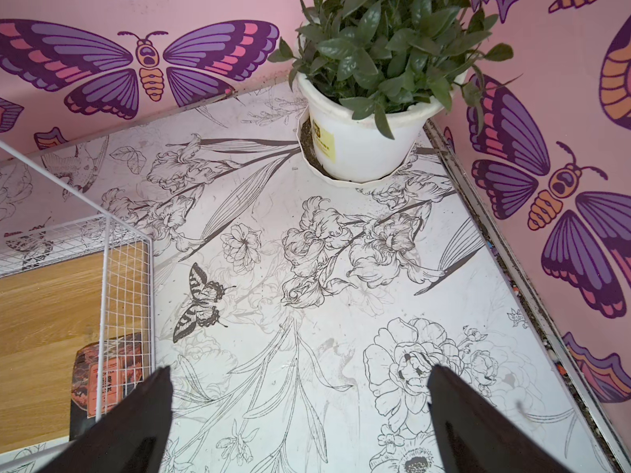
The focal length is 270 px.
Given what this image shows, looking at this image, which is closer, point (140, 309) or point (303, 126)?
point (140, 309)

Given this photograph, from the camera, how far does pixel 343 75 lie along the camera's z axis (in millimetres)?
211

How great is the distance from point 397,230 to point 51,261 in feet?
1.539

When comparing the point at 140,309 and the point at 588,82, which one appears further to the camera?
the point at 140,309

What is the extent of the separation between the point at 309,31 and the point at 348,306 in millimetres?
262

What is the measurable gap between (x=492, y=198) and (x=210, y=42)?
46.2 centimetres

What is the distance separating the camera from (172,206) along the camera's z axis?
0.372m

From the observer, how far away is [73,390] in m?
0.284

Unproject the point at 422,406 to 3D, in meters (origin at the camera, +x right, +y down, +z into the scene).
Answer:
(0.112, 0.167, 0.291)

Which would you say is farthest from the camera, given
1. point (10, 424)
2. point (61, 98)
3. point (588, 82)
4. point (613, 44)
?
point (61, 98)

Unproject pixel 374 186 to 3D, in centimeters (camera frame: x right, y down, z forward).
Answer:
(8.1, -6.4, 37.2)

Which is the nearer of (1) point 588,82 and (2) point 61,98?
(1) point 588,82

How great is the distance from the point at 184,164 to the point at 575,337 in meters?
0.550

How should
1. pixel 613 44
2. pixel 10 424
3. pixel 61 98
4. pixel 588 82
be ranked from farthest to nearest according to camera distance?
pixel 61 98 > pixel 10 424 > pixel 588 82 > pixel 613 44

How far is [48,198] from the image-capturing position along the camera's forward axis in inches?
14.97

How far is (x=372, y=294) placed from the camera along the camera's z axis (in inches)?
12.94

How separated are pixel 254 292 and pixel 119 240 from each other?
200 mm

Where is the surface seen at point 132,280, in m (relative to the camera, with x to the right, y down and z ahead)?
(-0.231, 0.051, 0.326)

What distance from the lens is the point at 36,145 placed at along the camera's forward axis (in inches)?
16.58

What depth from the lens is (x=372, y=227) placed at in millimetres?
356

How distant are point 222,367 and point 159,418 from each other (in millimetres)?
241

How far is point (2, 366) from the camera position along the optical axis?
295 mm

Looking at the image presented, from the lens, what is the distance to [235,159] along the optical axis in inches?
15.51
